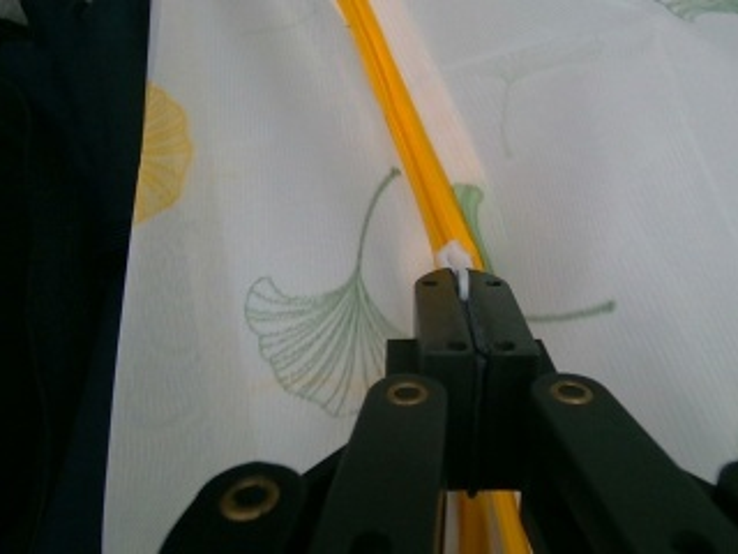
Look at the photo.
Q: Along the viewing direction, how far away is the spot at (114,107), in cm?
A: 27.4 centimetres
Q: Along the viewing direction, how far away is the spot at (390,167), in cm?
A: 15.5 centimetres
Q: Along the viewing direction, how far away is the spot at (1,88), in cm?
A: 30.5 centimetres
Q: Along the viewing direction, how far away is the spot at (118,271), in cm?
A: 23.7 centimetres
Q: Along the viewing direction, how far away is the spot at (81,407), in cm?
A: 21.2 centimetres
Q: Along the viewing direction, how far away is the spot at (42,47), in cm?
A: 31.2 centimetres
